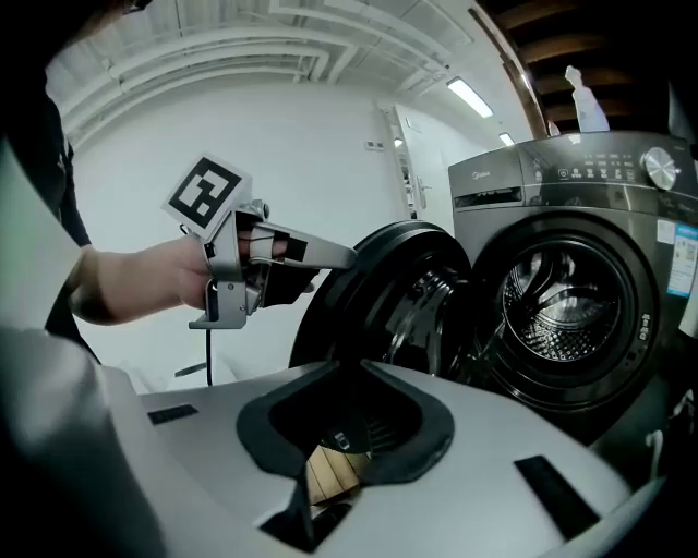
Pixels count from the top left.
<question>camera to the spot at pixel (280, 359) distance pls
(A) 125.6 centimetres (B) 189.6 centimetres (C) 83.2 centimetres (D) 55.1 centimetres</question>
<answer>A</answer>
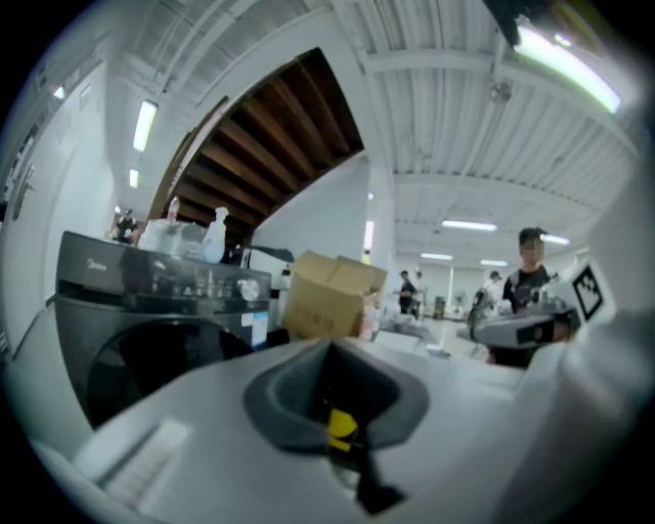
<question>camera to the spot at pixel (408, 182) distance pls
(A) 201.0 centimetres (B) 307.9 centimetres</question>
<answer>A</answer>
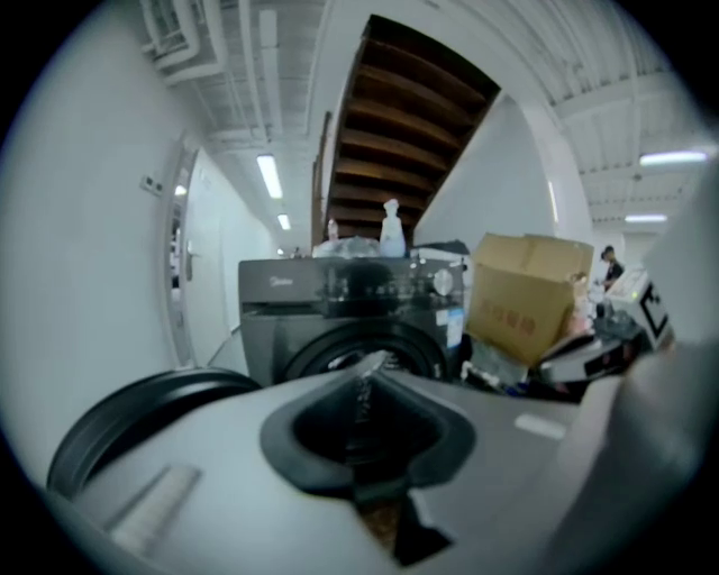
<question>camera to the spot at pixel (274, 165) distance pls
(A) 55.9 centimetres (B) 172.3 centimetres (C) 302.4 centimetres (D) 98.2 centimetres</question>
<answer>B</answer>
